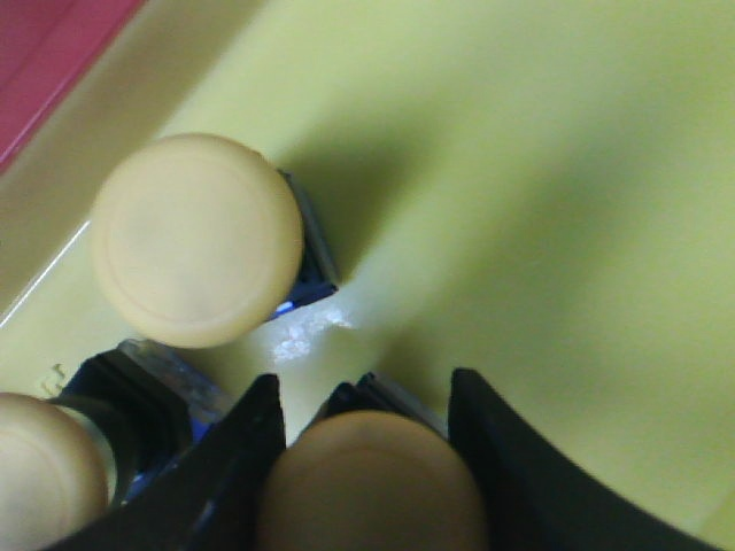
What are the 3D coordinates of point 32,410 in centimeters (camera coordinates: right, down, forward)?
(-6.1, 2.7, 10.5)

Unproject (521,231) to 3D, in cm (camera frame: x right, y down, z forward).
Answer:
(4.8, -0.9, 17.2)

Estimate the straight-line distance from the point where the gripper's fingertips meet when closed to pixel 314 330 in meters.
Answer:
0.062

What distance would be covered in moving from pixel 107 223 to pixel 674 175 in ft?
0.507

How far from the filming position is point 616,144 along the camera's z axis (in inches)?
6.71

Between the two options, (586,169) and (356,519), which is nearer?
(356,519)

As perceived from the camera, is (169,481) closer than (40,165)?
Yes

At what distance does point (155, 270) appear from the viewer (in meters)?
0.100

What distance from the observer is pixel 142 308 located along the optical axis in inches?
3.94

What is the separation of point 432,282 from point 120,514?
0.388 ft

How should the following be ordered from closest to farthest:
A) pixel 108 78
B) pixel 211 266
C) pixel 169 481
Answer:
pixel 169 481, pixel 211 266, pixel 108 78

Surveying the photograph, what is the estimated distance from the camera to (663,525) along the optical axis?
2.57 inches

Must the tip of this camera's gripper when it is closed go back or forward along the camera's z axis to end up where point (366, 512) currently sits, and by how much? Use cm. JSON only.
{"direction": "back", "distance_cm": 2.7}

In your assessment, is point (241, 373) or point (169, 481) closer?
point (169, 481)

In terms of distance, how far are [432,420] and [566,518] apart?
102mm

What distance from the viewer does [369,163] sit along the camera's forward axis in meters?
0.175

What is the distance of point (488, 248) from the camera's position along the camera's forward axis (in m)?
0.172

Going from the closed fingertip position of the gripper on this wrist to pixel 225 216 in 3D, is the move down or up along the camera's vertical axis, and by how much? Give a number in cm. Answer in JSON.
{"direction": "up", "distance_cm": 4.0}

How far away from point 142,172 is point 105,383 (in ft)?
0.220

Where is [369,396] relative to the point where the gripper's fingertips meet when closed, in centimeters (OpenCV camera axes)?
(-0.2, 0.5, 3.8)

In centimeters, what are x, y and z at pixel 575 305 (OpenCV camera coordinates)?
(6.3, 1.3, 17.0)

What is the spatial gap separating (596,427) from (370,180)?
100mm

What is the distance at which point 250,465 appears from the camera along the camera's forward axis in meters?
0.084

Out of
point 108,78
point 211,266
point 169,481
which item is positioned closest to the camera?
point 169,481

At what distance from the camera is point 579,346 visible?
16.9cm

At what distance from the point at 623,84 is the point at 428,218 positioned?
70mm

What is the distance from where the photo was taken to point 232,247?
0.099m
